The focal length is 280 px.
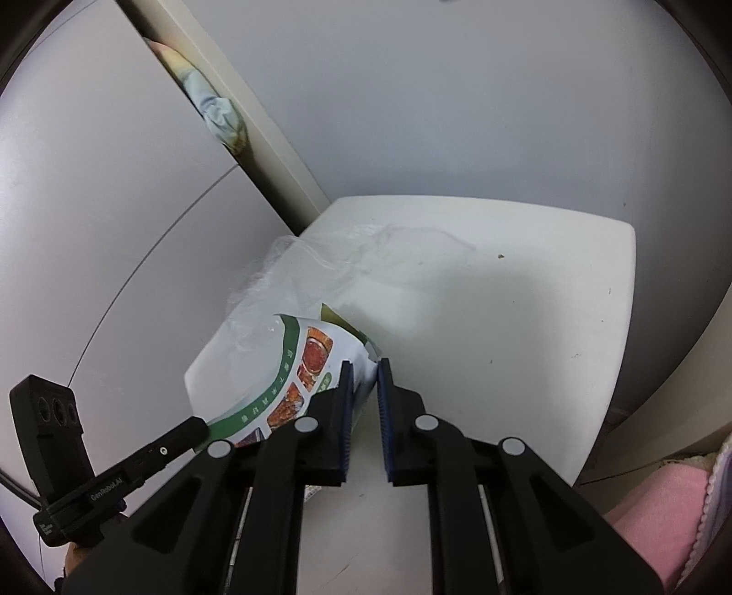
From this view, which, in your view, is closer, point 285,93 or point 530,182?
point 530,182

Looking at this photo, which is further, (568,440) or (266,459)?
(568,440)

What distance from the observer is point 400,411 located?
8.7 centimetres

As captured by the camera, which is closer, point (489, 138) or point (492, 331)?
point (492, 331)

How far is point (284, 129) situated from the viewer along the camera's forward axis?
1.216 ft

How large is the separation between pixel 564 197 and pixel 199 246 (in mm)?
496

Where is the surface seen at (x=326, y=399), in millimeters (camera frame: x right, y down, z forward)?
(-14, 35, 96)

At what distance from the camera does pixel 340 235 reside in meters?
0.299

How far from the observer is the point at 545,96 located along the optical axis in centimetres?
14.6

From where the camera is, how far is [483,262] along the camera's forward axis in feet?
0.610

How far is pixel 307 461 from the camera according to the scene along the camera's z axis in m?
0.066

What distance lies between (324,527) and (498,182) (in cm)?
32.5

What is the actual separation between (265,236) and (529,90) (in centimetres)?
45.0

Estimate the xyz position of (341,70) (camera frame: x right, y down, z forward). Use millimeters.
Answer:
(-27, -261, 233)

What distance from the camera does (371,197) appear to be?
1.116 feet

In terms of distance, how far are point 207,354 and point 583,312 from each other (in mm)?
370

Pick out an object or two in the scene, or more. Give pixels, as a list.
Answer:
- paper [293,389]

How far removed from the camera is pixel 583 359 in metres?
0.112
